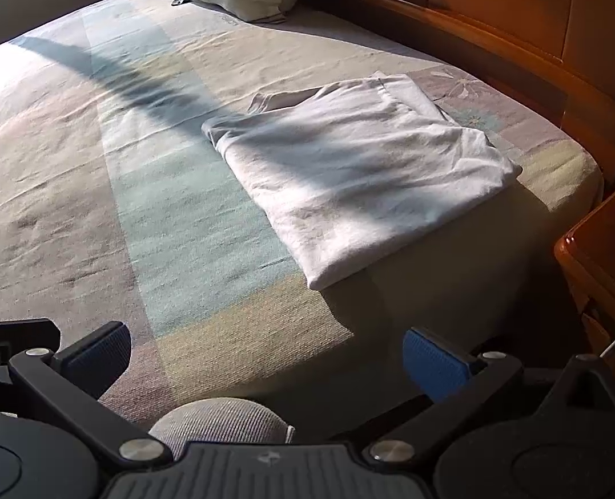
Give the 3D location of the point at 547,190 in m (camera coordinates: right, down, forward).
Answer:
(0.243, -0.056, 0.374)

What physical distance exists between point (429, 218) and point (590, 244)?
0.144 metres

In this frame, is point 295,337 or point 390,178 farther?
point 390,178

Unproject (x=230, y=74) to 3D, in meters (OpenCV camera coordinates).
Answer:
(-0.114, -0.268, 0.602)

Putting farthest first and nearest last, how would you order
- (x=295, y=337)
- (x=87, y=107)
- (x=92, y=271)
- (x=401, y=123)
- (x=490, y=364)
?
(x=87, y=107) > (x=401, y=123) > (x=92, y=271) > (x=295, y=337) > (x=490, y=364)

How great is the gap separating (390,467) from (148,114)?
590mm

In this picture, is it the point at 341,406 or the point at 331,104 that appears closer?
the point at 341,406

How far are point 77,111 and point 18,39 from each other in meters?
1.166

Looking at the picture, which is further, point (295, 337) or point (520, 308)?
point (520, 308)

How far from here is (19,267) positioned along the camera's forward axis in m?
0.371

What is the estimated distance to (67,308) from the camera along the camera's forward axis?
334 mm

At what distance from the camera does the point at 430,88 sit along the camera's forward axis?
1.703ft

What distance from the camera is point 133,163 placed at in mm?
467

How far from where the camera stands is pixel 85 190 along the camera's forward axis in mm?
444

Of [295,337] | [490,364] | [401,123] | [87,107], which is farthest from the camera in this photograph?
[87,107]

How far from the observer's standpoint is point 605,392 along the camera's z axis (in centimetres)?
7.1

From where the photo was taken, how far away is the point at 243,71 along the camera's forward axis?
0.604 m

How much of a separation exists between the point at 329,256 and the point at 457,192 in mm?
132

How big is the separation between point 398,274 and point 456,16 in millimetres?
428

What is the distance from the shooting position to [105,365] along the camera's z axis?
0.106 m

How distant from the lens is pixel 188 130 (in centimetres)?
50.5

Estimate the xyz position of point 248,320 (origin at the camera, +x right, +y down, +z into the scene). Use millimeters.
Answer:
(-44, 54, 316)

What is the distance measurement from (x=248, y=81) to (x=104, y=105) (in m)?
0.237
